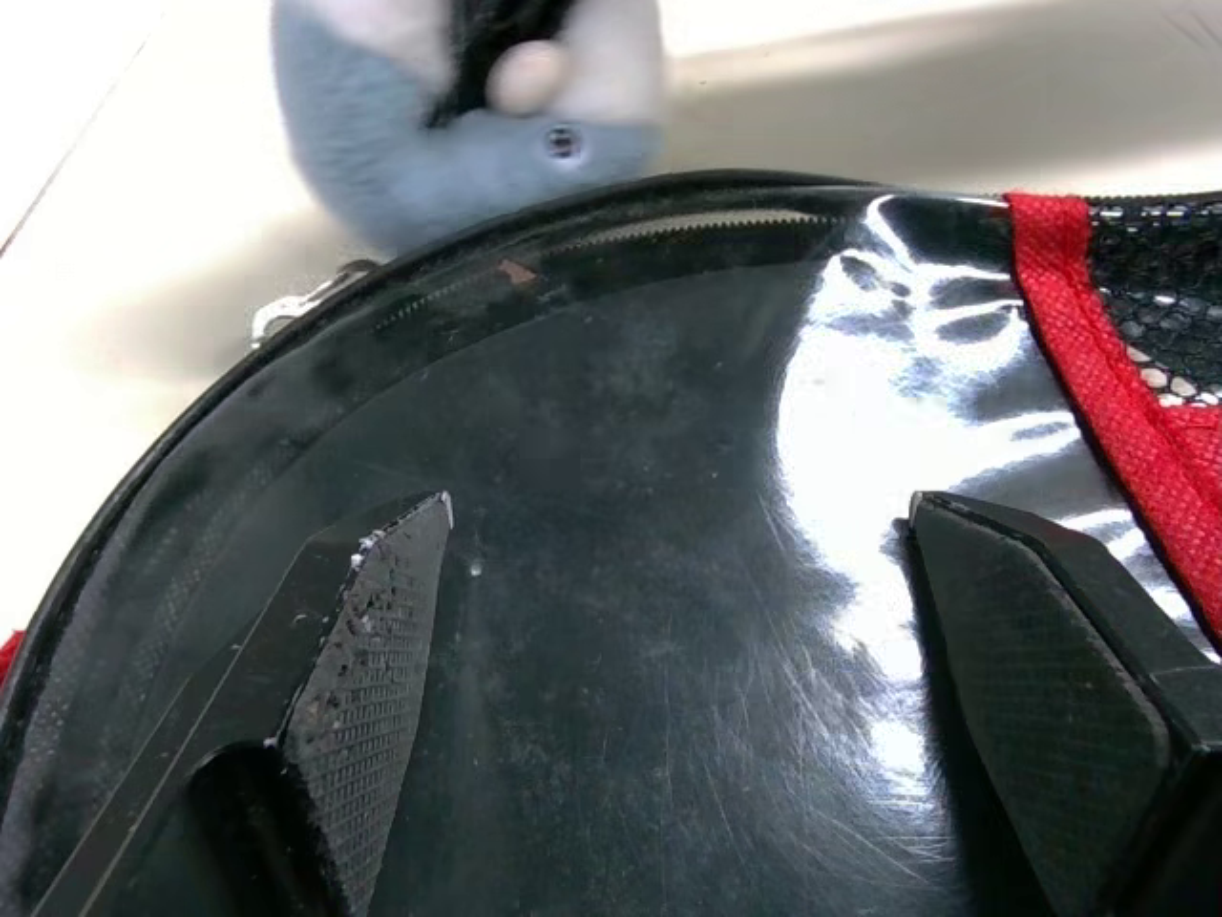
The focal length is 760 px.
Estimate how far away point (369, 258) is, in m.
0.150
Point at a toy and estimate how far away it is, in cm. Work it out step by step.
Position in the image: (409, 170)
Edges: (287, 127), (659, 127)
Apparent size = 659 - 287 = 372 px
Real size ≈ 6.7 cm
Distance = focal length * real size / apparent size = 760 * 6.7 / 372 = 13.7 cm
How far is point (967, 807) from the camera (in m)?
0.084
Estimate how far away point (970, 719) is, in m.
0.084
